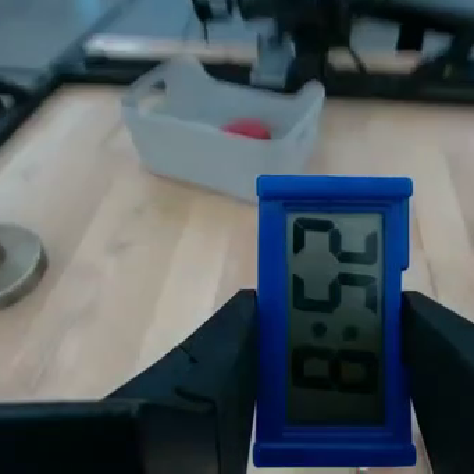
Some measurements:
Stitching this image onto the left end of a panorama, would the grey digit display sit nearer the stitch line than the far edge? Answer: yes
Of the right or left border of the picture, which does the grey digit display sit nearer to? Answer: right
